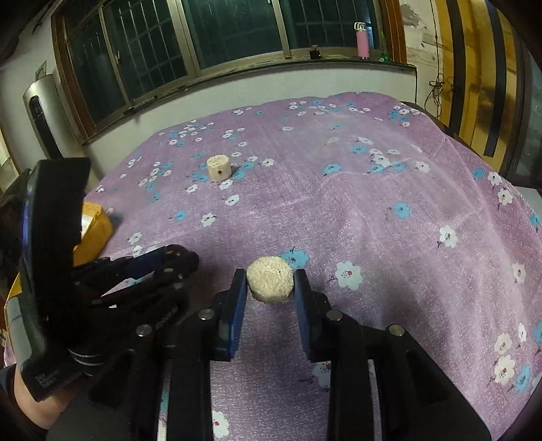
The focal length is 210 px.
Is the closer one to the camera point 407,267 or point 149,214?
point 407,267

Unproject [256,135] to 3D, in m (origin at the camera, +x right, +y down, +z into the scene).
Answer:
(-0.022, -0.166, 0.370)

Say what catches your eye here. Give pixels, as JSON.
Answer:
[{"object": "tall air conditioner", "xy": [42, 112]}]

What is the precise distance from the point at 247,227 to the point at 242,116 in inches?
15.94

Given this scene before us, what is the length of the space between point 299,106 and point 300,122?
0.379ft

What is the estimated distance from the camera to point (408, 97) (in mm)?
854

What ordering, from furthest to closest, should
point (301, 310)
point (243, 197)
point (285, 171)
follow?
1. point (285, 171)
2. point (243, 197)
3. point (301, 310)

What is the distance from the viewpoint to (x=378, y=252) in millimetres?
148

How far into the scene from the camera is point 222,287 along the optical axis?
0.16m

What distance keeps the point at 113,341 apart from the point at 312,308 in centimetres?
8.9

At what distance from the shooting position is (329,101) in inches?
17.62

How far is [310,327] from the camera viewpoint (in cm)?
7.0

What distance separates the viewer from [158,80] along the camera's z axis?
114.0cm

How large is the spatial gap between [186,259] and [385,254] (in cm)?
16.5

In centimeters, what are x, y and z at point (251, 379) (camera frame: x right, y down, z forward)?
(-1.1, 10.0, 10.7)

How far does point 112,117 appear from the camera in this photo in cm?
120.5

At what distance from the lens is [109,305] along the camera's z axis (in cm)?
8.7

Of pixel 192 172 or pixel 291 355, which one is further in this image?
pixel 192 172
